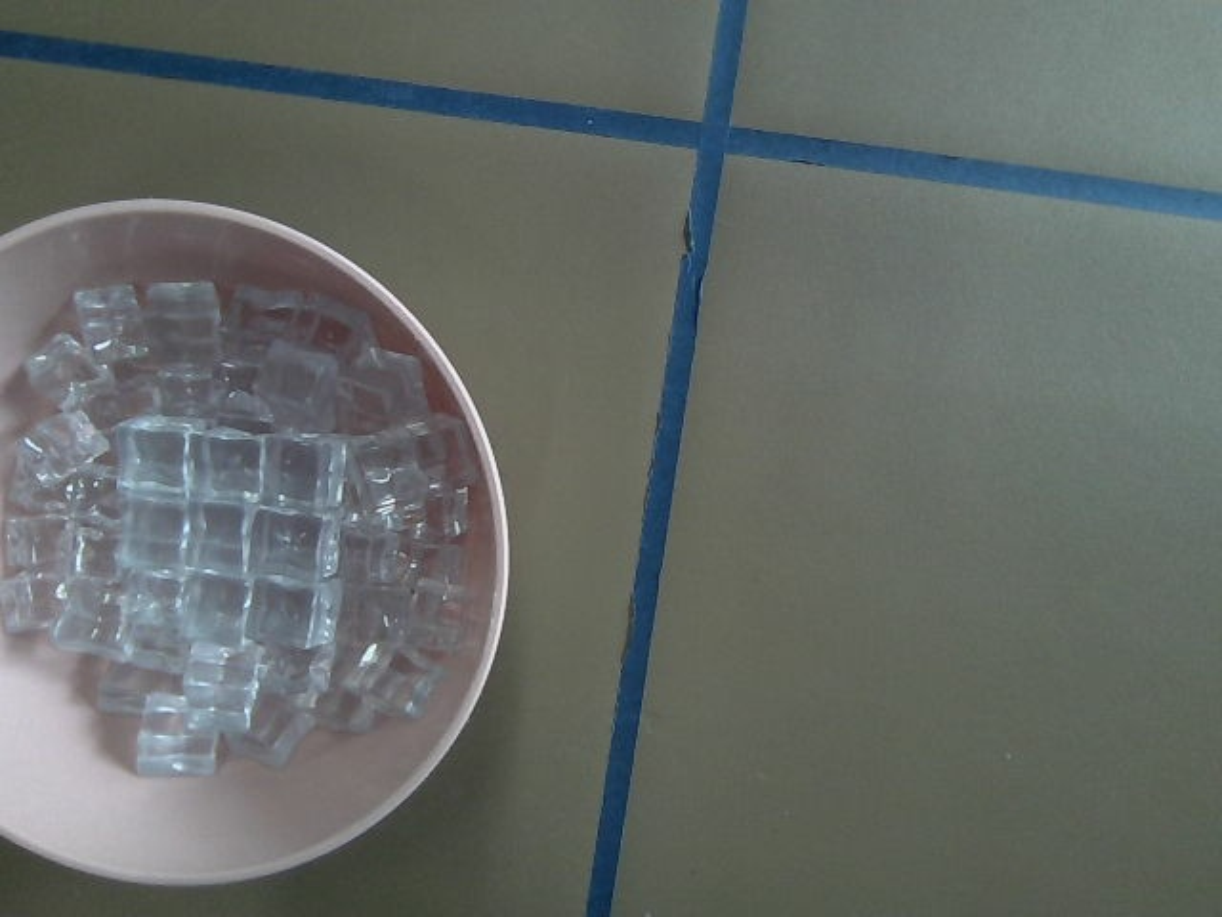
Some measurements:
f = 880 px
### If the ice near (176, 746) had to go to where the pink bowl near (73, 803) is, what would the move be in the camera's left/right, up/down and forward/back directions?
2.4 centimetres left, 1.2 centimetres down, 2.0 centimetres back

### Is the ice too wide to go between the gripper's fingers at their full opening of 4.4 centimetres? Answer yes or no.
No

